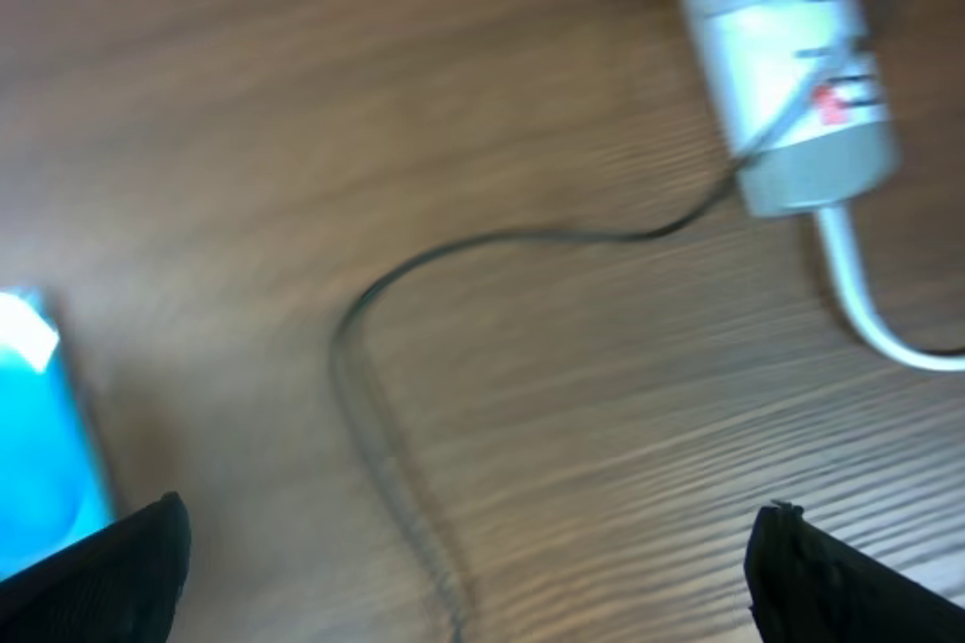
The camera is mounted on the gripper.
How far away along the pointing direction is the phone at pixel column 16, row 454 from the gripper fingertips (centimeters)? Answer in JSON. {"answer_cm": 16}
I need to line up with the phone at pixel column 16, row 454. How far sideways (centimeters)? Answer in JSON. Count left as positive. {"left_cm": 22}
